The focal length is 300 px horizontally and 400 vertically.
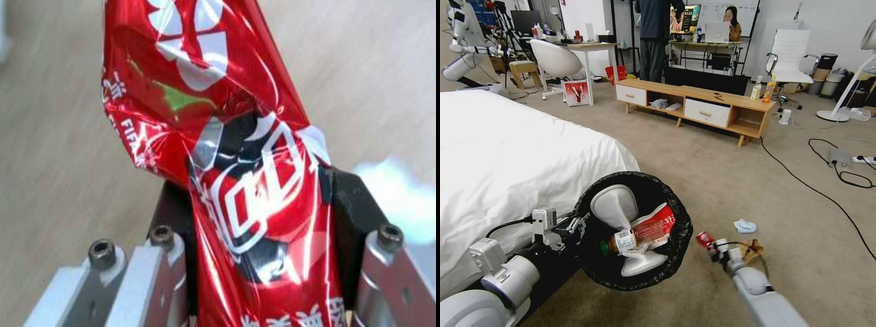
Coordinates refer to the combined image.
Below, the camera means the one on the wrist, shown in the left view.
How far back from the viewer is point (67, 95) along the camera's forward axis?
416mm

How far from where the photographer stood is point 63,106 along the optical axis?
1.325ft

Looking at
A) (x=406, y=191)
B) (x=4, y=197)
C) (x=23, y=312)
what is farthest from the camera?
(x=406, y=191)

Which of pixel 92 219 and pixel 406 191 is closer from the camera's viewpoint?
pixel 92 219

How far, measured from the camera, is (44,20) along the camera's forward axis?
0.493m

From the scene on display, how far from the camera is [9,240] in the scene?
0.984ft

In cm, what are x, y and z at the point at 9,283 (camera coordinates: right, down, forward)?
(-19.2, 8.4, 27.8)

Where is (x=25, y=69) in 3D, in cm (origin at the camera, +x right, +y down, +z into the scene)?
(-27.0, -9.9, 43.0)

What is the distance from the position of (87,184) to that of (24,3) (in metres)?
0.313

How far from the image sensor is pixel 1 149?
0.357 m

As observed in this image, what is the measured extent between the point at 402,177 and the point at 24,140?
510 mm

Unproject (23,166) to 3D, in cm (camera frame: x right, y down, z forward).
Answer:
(-22.2, 0.3, 34.7)

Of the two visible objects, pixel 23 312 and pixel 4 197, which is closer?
pixel 23 312

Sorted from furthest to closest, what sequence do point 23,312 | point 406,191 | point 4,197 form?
1. point 406,191
2. point 4,197
3. point 23,312

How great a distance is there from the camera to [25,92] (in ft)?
1.338

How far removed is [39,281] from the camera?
0.925 feet

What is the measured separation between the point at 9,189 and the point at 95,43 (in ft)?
0.741

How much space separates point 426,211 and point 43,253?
0.475 m

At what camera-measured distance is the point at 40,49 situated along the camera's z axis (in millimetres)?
457

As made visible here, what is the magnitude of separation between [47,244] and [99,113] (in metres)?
0.153

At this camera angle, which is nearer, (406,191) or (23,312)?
(23,312)

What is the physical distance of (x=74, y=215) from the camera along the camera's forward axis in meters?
0.323
